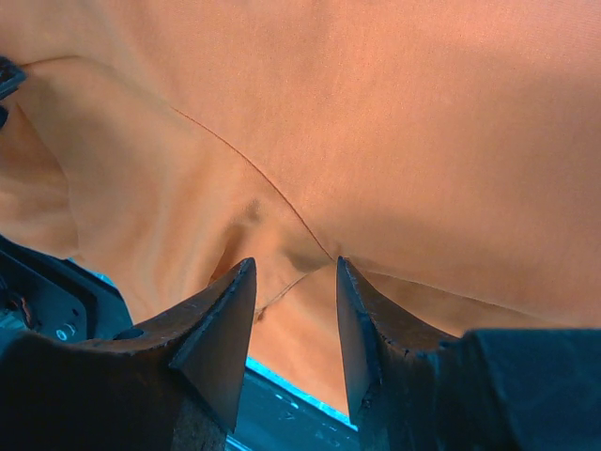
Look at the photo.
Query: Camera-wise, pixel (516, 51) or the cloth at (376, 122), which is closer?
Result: pixel (516, 51)
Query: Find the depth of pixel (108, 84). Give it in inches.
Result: 7.1
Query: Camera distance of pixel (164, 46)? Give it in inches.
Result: 6.4
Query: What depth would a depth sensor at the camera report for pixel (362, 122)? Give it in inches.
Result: 5.8
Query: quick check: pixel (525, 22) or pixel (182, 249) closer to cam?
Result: pixel (525, 22)
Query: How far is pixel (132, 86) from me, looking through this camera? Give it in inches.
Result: 6.9
